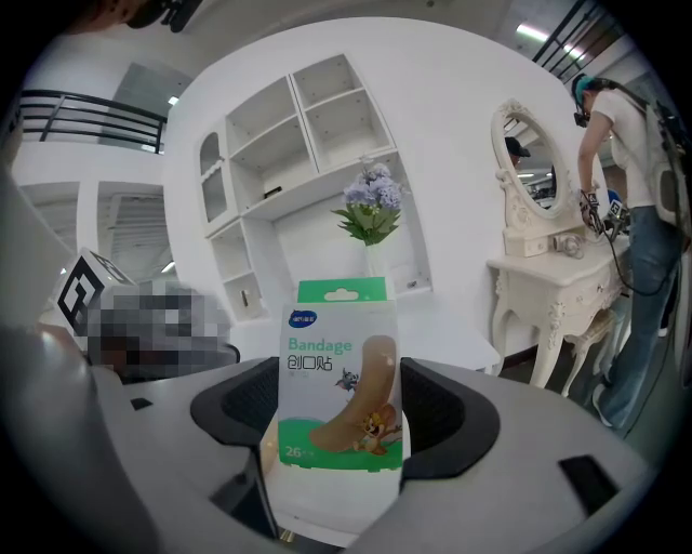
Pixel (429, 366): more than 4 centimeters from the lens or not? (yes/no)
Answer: Yes.
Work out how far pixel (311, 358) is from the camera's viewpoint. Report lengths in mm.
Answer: 99 millimeters.
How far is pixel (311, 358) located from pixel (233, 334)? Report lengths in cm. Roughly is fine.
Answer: 76 centimeters.
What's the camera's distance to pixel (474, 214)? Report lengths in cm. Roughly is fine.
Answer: 64 centimeters.
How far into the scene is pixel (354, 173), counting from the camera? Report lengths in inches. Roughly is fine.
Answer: 23 inches.
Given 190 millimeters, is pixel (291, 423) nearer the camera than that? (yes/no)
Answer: Yes.
